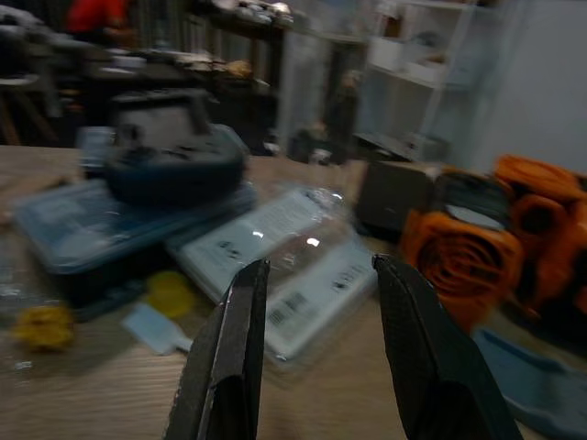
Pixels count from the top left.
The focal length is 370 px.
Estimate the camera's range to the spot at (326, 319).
About 231 mm.
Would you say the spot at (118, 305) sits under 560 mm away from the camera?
Yes.
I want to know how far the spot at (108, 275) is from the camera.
About 219 mm.
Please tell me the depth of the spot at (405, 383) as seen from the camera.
About 78 mm.
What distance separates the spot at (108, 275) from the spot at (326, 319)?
About 133 mm.
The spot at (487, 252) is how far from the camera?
About 208 mm.
